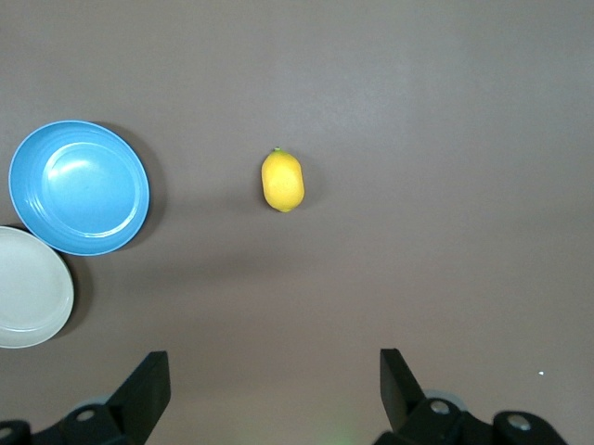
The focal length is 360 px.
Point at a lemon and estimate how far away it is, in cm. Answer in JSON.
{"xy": [281, 167], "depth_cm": 49.3}
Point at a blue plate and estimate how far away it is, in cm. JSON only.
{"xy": [77, 180], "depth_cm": 53.5}
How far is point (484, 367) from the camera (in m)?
0.64
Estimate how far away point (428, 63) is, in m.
0.52
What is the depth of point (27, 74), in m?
0.51
